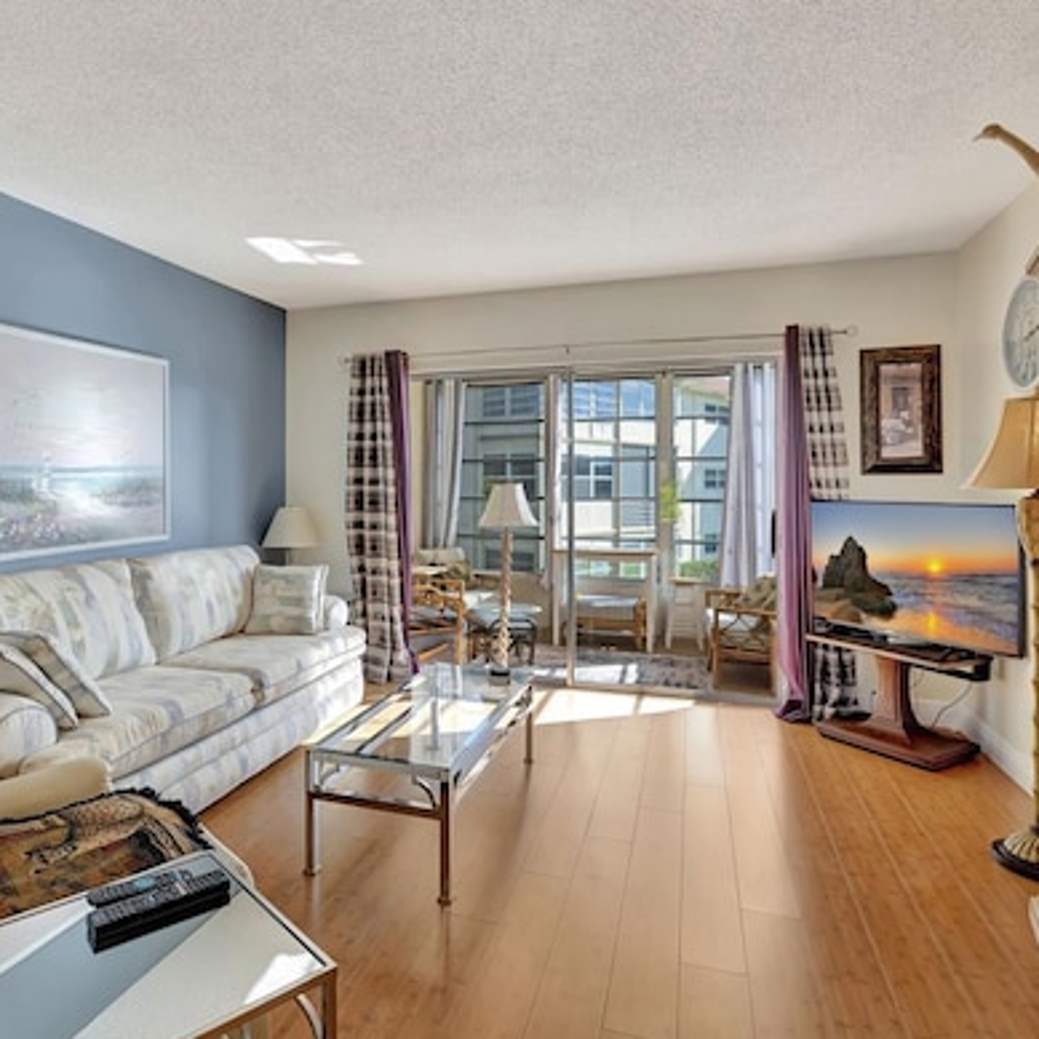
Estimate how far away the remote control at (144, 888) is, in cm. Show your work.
Opposite edges: (86, 901), (194, 870)
Actual size across the view: about 21.3 cm
Size in the image = sqrt((194 - 86)^2 + (901 - 870)^2) = 112 px
Focal length: about 750 px
Distance = focal length * actual size / size in the image = 750 * 21.3 / 112 = 142.6 cm
